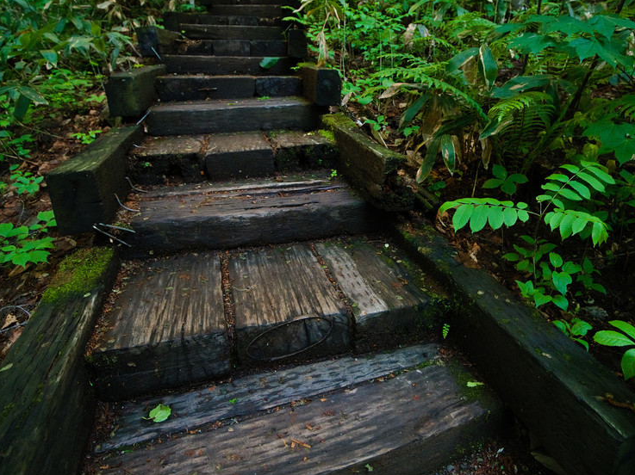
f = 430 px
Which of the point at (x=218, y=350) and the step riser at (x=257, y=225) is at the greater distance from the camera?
The step riser at (x=257, y=225).
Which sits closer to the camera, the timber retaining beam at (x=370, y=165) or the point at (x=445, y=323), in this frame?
The point at (x=445, y=323).
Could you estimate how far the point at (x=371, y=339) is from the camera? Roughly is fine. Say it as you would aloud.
One hundred thirty-nine centimetres.
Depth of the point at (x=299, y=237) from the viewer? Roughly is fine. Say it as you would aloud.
One hundred seventy centimetres.
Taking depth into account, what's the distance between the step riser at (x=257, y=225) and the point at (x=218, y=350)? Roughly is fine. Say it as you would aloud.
Forty-nine centimetres.
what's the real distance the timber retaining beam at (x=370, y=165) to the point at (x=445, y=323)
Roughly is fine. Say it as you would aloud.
Sixty-three centimetres.
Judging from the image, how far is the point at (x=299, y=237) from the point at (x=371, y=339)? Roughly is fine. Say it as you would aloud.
Fifty-one centimetres.
